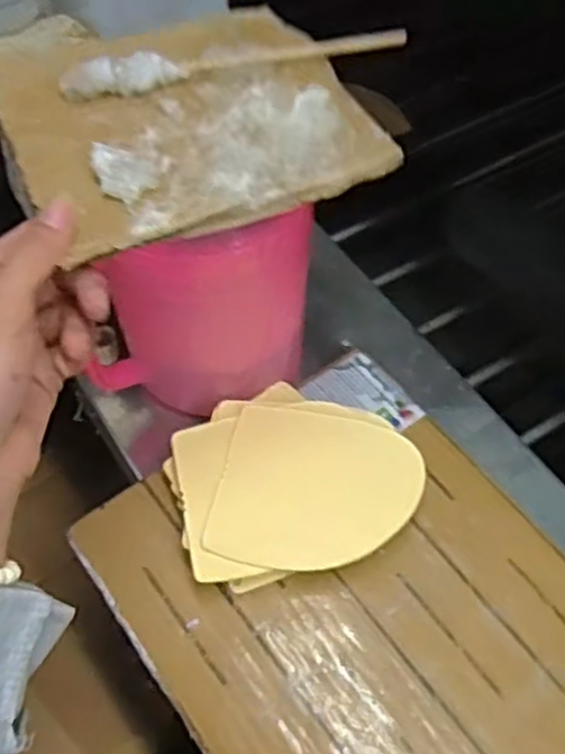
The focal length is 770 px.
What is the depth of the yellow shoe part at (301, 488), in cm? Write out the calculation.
Endpoints: (217, 488), (426, 488)
Actual span: about 13.1 cm
Span in pixels = 426 - 217 = 209 px
Depth = focal length * actual span / span in pixels = 770 * 13.1 / 209 = 48.3 cm
